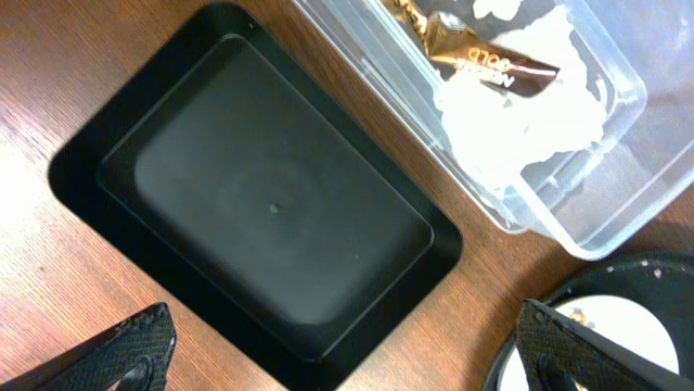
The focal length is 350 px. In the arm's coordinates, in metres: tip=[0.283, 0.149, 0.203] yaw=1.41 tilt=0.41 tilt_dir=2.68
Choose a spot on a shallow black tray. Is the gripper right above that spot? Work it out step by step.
Shallow black tray: at (220, 172)
Spot straight below the gripper: (316, 218)
Offset right in the image ≈ -0.079 m
Offset up in the image ≈ 0.039 m
Image right, in the arm's axes = (cos(yaw), sin(yaw)) = (cos(1.41), sin(1.41)) = (0.160, 0.987)
Image up, in the arm's axes = (-sin(yaw), cos(yaw)) = (-0.987, 0.160)
Move = offset right * image right + offset up * image up = -0.079 * (0.160, 0.987) + 0.039 * (-0.987, 0.160) = (-0.051, -0.072) m
Target = tip + move = (0.283, 0.149) + (-0.051, -0.072) = (0.232, 0.077) m
Distance to move = sqrt((-0.051)^2 + (-0.072)^2) = 0.088 m
Lined up (within 0.02 m)? 0.088 >= 0.02, so no
